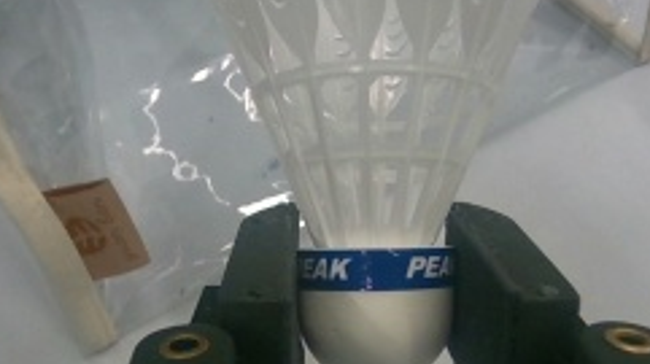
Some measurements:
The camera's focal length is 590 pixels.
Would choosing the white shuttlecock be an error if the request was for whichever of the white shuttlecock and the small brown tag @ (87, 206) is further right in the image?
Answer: no
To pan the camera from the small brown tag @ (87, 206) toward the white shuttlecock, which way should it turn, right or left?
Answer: right
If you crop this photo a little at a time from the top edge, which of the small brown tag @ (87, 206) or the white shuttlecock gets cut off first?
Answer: the white shuttlecock
